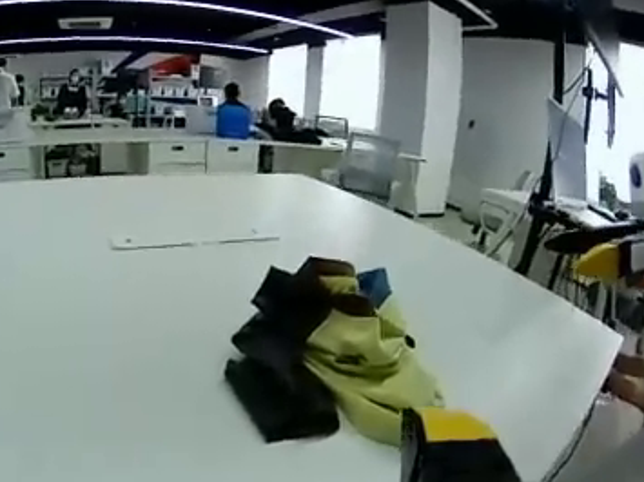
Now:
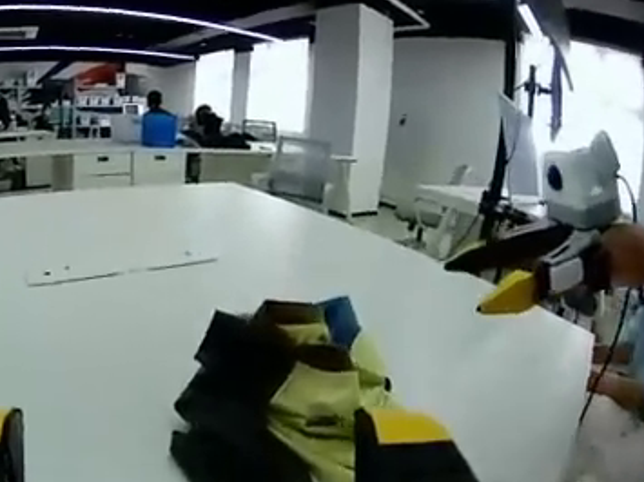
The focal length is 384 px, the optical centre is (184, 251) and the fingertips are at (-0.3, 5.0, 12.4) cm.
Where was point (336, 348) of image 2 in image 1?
[364, 298]
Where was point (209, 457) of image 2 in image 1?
[254, 379]
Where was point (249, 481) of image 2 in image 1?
[284, 398]
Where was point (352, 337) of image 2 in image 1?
[383, 299]
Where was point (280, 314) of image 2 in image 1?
[321, 268]
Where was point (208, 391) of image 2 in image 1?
[260, 329]
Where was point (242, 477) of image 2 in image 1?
[279, 395]
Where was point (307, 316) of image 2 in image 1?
[342, 270]
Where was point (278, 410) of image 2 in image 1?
[313, 347]
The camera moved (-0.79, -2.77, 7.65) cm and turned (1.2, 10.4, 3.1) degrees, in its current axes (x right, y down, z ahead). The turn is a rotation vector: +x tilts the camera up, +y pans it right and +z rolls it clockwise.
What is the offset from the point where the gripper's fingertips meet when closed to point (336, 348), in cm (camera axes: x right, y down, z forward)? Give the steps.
Match in image 1: (364, 298)
Lens distortion: too large to triangulate
Depth by eye ≈ 24.9 cm
Right of the camera ≈ 10.7 cm
Down from the camera ≈ 6.9 cm
Offset = (right, down, depth) - fingertips = (10.7, 6.9, 24.9) - (-0.3, 5.0, 12.4) = (11.0, 1.9, 12.5) cm
Between the fingers? no
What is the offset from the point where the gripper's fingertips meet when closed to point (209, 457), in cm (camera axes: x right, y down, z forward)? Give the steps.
Match in image 1: (254, 379)
Lens distortion: too large to triangulate
Depth by eye ≈ 23.4 cm
Right of the camera ≈ 1.7 cm
Down from the camera ≈ 14.1 cm
Offset = (right, down, depth) - fingertips = (1.7, 14.1, 23.4) - (-0.3, 5.0, 12.4) = (2.0, 9.1, 11.0) cm
Between the fingers? no
